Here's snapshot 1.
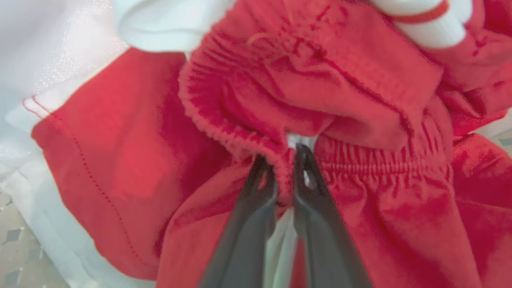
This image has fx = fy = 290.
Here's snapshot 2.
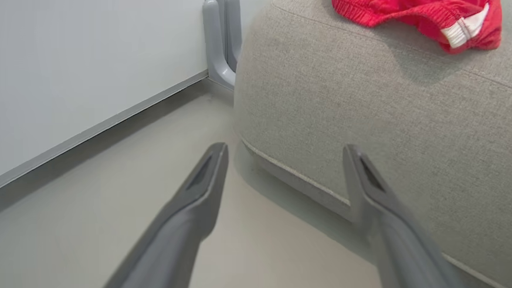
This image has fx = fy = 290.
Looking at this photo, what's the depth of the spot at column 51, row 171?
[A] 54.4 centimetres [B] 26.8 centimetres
A
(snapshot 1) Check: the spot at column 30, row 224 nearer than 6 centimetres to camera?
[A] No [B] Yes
A
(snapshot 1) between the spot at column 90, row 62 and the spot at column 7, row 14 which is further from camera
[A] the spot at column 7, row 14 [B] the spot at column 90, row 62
B
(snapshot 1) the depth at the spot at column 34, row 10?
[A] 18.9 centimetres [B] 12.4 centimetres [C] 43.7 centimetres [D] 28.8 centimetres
B
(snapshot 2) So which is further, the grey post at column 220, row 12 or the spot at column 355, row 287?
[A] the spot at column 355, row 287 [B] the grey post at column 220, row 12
B
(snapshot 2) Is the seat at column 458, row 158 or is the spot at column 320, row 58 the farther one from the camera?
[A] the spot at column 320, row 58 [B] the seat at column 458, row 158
A
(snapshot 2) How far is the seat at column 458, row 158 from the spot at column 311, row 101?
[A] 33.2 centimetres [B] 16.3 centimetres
B
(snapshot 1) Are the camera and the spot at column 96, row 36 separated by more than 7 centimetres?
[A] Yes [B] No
A
